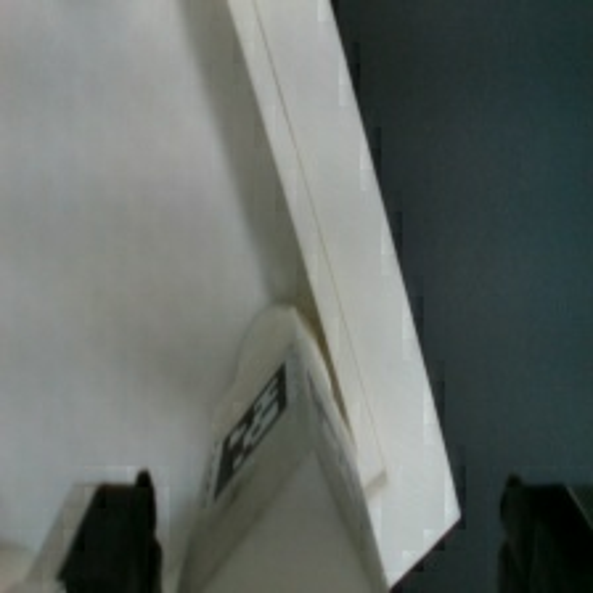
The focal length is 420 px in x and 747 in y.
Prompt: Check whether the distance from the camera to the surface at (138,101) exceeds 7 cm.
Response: yes

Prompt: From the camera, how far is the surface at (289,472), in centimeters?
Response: 7.0 cm

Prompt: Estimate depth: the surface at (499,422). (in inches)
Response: 6.8 in

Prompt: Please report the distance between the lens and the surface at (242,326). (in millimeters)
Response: 155 mm

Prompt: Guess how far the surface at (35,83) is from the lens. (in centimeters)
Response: 14.1 cm

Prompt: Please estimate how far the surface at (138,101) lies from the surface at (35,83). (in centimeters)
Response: 3.4 cm

